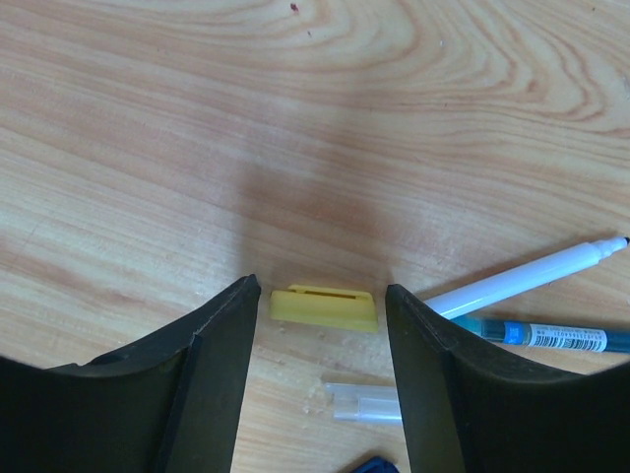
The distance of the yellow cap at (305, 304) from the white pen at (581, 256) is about 10.5cm.
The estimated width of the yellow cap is 1.4cm.
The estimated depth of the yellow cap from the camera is 14.8cm.
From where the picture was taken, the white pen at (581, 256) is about 14.2cm away.
